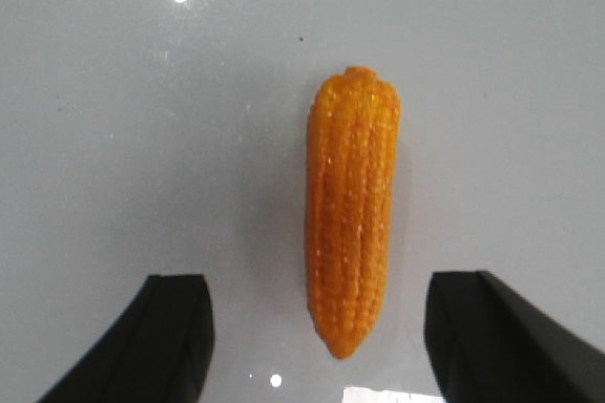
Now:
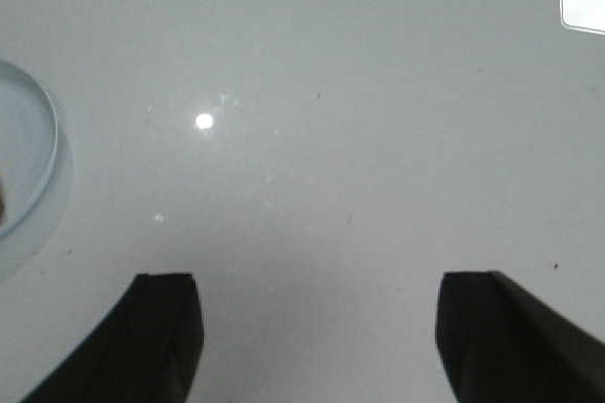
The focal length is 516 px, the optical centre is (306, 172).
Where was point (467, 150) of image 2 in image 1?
[520, 108]
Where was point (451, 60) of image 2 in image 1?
out of view
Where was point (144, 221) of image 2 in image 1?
[79, 269]
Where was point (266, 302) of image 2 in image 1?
[260, 365]
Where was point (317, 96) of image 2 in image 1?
[299, 46]
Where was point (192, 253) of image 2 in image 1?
hidden
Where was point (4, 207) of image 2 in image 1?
out of view
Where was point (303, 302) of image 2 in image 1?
[309, 360]
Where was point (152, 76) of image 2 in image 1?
[56, 41]
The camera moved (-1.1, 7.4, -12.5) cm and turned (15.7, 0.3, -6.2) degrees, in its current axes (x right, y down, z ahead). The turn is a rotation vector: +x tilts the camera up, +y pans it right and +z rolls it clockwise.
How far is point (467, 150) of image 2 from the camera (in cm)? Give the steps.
Same point in image 1: (520, 108)
Lens distortion: small
Corrected for the turn = (520, 108) rotated by (-15.7, -0.3, 6.2) degrees = (517, 274)
Shift in y = 274 − 150 = 124 px
Pixels from centre = 274 − 172 = 102 px
Depth = (focal length × move down − pixels from centre × move ahead) / shift = (516 × 7.4 − 102 × (-12.5)) / 124 = (3818.4 − (-1275)) / 124 = 5093.4 / 124 = 41.1 cm
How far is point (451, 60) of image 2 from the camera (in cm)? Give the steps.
Same point in image 1: out of view, so can't triangulate
Depth ≈ 45.1 cm
